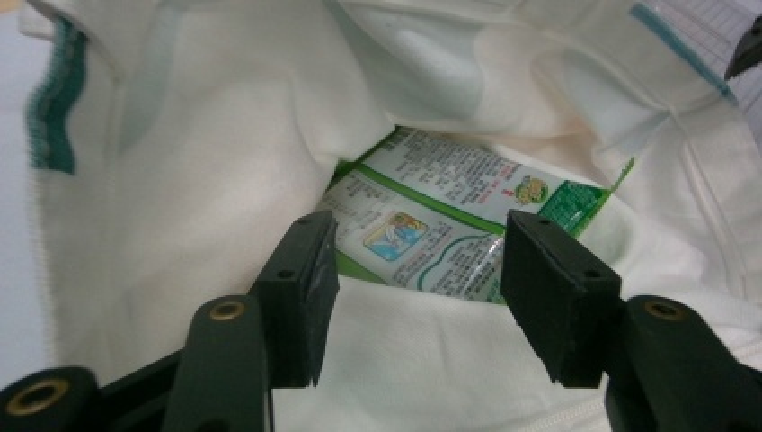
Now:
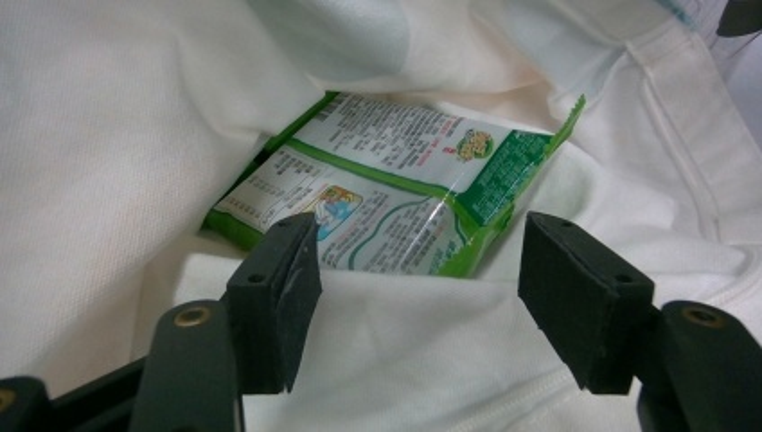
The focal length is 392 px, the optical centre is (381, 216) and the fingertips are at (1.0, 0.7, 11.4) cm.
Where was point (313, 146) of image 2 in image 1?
[381, 174]
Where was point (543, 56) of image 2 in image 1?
[594, 113]
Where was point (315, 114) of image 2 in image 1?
[382, 143]
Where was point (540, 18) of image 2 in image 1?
[594, 80]
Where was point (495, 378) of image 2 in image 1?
[538, 398]
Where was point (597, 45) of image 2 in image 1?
[643, 107]
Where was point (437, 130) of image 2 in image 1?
[497, 173]
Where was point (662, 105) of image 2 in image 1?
[699, 166]
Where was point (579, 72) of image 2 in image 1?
[625, 130]
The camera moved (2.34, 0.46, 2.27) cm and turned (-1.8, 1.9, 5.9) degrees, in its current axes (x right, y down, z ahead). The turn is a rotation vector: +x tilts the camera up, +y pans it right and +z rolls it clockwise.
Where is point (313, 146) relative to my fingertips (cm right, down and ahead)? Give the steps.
In image 1: (381, 174)
Lens distortion: small
Without the rotation = (381, 174) rotated by (1.8, -1.9, -5.9) degrees = (363, 162)
Disparity in x = 363 − 313 = 50 px
Pixels from centre = 363 − 381 = -18 px
Depth = (focal length × move right − pixels from centre × move ahead) / disparity = (392 × 2.34 − (-18) × 2.27) / 50 = (917.28 − (-40.86)) / 50 = 958.14 / 50 = 19.2 cm
Right of the camera = (x − centre x) × depth / focal length = (313 − 381) × 19.2 / 392 = -3.3 cm
Down from the camera = (y − centre y) × depth / focal length = (146 − 216) × 19.2 / 392 = -3.4 cm
From the fingertips = (right, down, depth) − fingertips = (-3.3, -3.4, 19.2) − (1.0, 0.7, 11.4) = (-4.3, -4.1, 7.8) cm
Between the fingers? no
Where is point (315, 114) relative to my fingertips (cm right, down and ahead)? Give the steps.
In image 1: (382, 143)
Lens distortion: small
Without the rotation = (382, 143) rotated by (1.8, -1.9, -5.9) degrees = (361, 131)
Disparity in x = 361 − 315 = 46 px
Pixels from centre = 361 − 381 = -20 px
Depth = (focal length × move right − pixels from centre × move ahead) / disparity = (392 × 2.34 − (-20) × 2.27) / 46 = (917.28 − (-45.4)) / 46 = 962.68 / 46 = 20.9 cm
Right of the camera = (x − centre x) × depth / focal length = (315 − 381) × 20.9 / 392 = -3.5 cm
Down from the camera = (y − centre y) × depth / focal length = (114 − 216) × 20.9 / 392 = -5.4 cm
From the fingertips = (right, down, depth) − fingertips = (-3.5, -5.4, 20.9) − (1.0, 0.7, 11.4) = (-4.5, -6.1, 9.5) cm
Between the fingers? no
